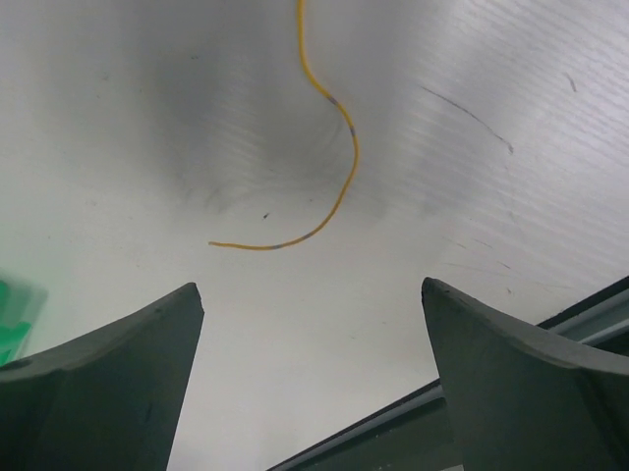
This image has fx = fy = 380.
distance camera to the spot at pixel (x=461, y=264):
20 cm
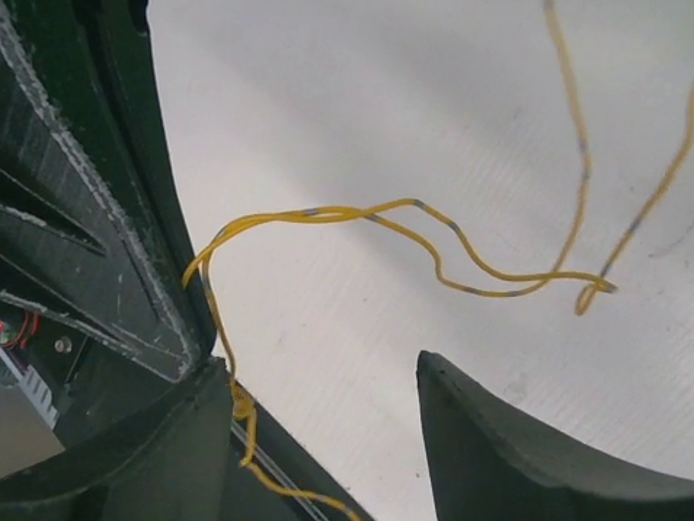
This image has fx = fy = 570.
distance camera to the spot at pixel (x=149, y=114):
12 cm
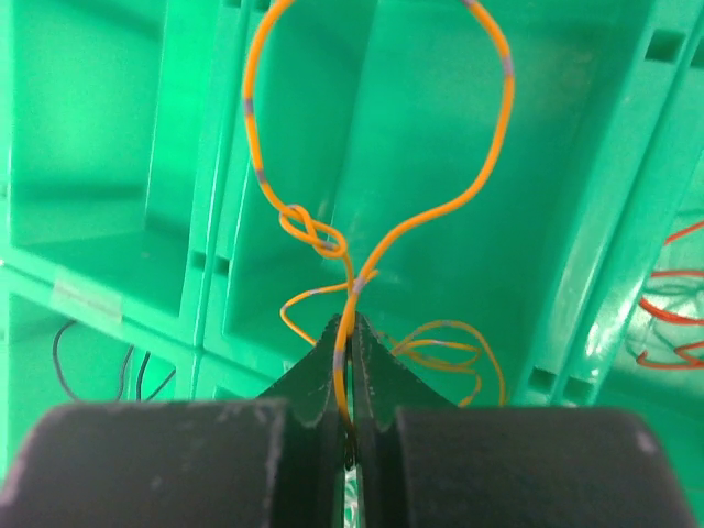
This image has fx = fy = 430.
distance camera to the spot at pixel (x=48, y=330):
23 cm
